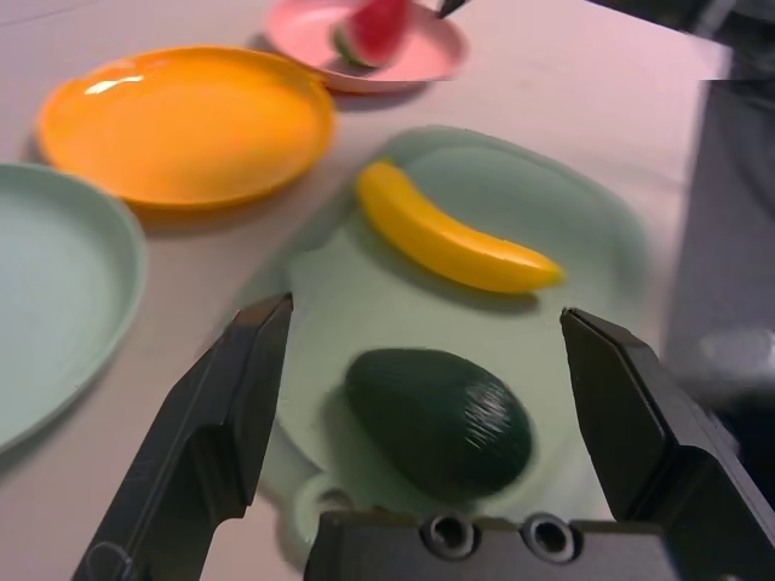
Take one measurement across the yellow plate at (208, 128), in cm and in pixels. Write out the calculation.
Real span: about 20.1 cm
Edges: (35, 128), (333, 128)
Span in the image = 333 - 35 = 298 px
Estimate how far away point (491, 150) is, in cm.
40.5
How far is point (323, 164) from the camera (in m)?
0.370
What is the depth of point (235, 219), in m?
0.322
